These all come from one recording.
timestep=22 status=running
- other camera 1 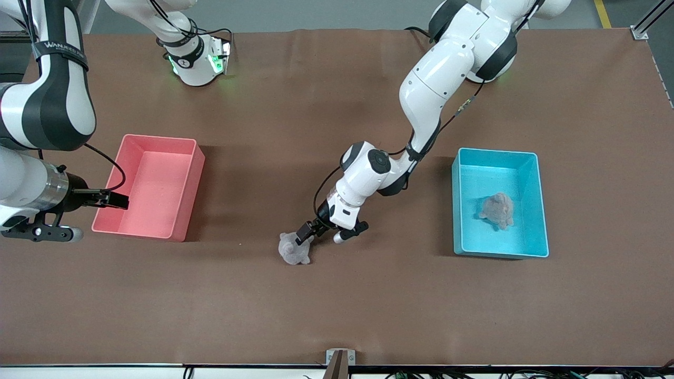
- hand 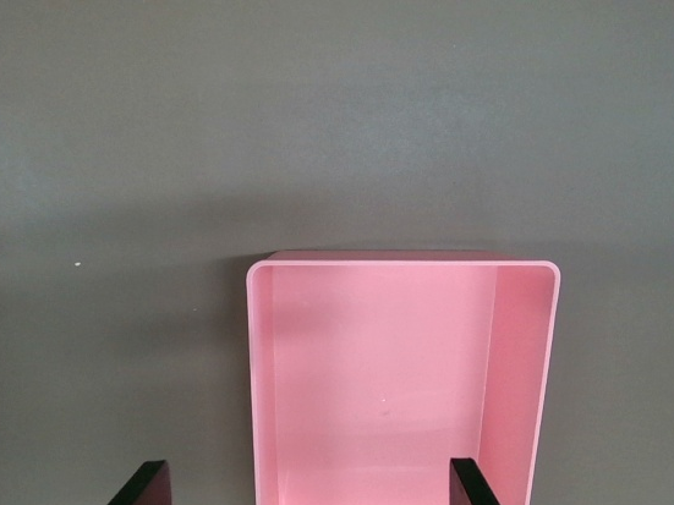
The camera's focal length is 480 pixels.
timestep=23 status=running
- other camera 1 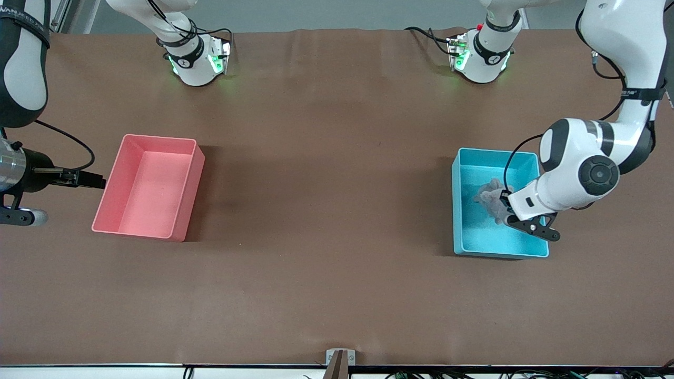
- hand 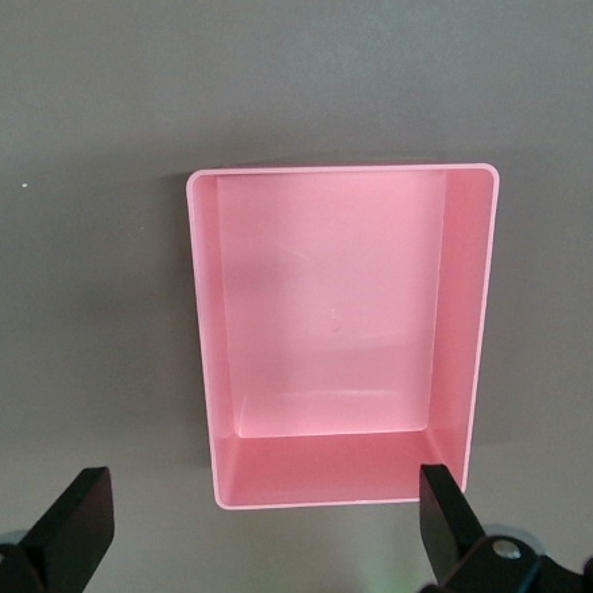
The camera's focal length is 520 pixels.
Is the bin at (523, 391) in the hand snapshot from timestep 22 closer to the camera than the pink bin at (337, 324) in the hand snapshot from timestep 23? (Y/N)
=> Y.
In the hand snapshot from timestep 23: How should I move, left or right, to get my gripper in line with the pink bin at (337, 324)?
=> Right.
